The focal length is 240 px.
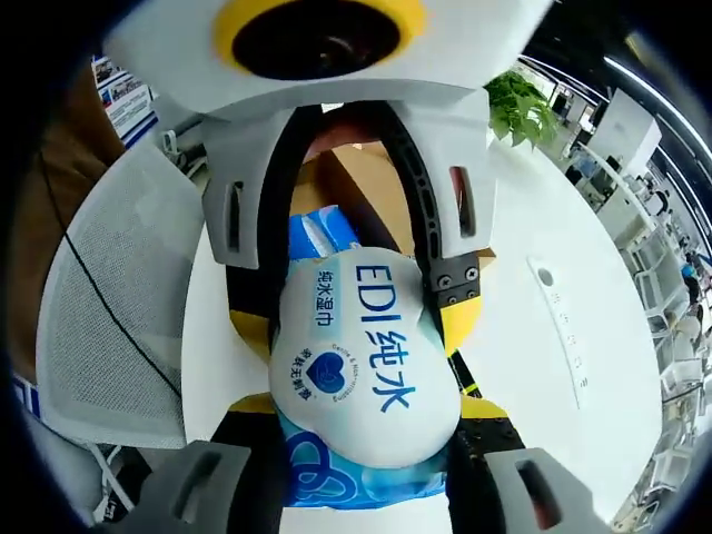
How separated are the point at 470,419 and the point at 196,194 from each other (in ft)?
1.62

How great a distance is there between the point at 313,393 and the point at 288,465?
0.03 meters

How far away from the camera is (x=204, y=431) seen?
186 mm

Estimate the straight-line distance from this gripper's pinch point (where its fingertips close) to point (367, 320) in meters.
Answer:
0.06

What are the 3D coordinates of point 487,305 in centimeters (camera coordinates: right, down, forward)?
(17.2, 2.6, 30.5)

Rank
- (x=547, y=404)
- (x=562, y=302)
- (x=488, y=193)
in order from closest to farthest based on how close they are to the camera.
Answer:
1. (x=488, y=193)
2. (x=547, y=404)
3. (x=562, y=302)

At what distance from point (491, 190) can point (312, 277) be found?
0.261ft

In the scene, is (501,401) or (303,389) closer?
(303,389)

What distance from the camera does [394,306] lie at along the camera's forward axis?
3.60 inches

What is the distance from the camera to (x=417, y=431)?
0.215ft

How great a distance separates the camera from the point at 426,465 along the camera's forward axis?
64mm

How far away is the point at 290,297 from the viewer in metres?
0.10

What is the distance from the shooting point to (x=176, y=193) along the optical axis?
0.28m

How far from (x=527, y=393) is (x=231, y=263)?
1.160 ft

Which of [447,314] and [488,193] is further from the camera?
[447,314]

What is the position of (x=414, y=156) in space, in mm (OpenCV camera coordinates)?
(15, -43, 67)

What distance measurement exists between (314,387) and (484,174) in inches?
3.68

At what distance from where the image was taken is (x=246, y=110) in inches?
1.90

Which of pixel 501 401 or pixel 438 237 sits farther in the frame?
pixel 501 401

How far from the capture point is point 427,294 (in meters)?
0.10

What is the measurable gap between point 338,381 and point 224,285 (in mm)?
281

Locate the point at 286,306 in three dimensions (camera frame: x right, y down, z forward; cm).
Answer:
(-3.4, 0.8, 9.5)

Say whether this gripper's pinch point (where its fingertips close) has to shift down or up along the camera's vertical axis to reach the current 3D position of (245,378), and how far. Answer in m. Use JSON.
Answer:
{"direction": "down", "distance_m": 0.048}

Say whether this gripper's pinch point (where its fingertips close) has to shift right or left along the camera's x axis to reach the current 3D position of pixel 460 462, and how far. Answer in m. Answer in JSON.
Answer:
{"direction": "right", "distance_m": 0.020}

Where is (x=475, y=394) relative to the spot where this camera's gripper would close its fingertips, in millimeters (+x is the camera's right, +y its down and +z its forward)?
(116, 71, 109)

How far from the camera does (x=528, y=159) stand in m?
0.62

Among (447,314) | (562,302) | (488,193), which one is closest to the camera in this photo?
(488,193)
